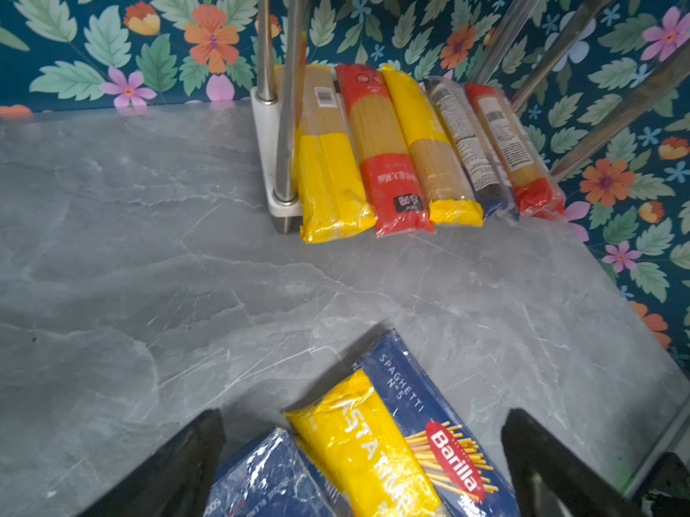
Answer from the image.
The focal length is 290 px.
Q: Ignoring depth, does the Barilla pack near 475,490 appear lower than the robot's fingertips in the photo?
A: Yes
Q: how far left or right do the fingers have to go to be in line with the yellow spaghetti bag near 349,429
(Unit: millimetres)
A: Left: 19 millimetres
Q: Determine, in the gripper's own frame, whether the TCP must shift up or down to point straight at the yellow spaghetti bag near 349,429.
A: Down
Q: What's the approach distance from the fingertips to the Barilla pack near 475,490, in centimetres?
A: 10.1 centimetres
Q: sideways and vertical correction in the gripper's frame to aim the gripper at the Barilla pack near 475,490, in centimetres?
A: Right: 11.0 centimetres; down: 24.3 centimetres
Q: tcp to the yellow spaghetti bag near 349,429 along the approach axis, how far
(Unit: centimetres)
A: 12.2 centimetres
